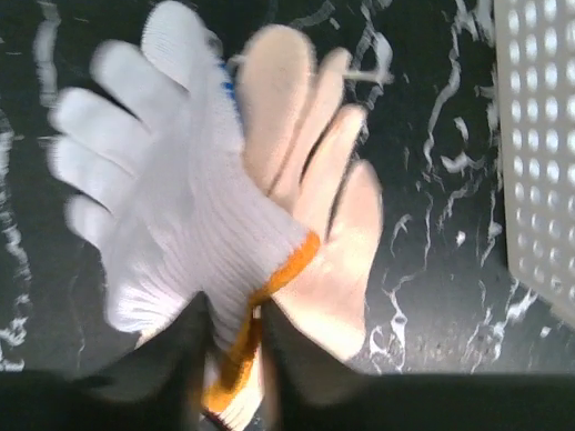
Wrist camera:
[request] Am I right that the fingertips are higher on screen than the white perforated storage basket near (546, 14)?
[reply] No.
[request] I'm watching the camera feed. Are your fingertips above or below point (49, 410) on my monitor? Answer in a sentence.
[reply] In the photo, the fingertips are above point (49, 410).
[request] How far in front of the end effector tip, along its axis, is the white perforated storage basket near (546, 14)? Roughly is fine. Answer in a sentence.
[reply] For the fingertips to be even with the white perforated storage basket near (546, 14), the arm must advance 12 cm.
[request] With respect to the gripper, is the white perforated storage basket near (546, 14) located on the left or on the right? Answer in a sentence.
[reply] The side of the gripper that the white perforated storage basket near (546, 14) is on is the right.
